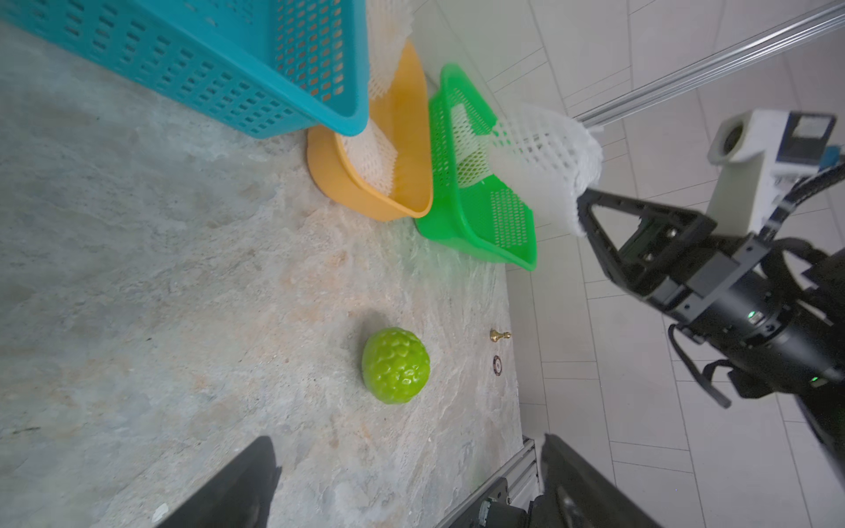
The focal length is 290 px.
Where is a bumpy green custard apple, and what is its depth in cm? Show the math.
Location: (394, 364)
Endpoints: (362, 365), (429, 365)
Size in the image = 429 - 362 = 67 px
Physical size: about 6.8 cm
Depth = focal length * physical size / size in the image = 290 * 6.8 / 67 = 29.4 cm
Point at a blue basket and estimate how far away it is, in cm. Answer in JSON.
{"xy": [221, 50], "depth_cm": 15.3}
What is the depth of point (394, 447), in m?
0.351
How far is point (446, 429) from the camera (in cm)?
44.0
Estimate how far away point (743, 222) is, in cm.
21.0
